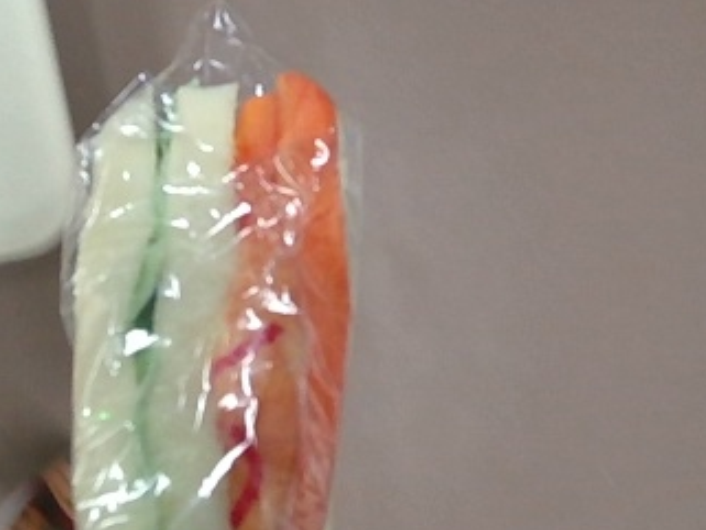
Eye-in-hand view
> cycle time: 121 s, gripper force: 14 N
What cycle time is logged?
The logged cycle time is 121 s.
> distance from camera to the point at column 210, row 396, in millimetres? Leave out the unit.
119
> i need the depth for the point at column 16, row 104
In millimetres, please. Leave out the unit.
397
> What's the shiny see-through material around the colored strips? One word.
Plastic
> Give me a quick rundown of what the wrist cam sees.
A clear plastic package with pale green and orange strips inside sits left of center on a plain grey-brown surface. Part of a whitish rounded object shows at the left edge. The right side of the view is empty.
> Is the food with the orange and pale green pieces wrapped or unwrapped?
It's wrapped in clear film.
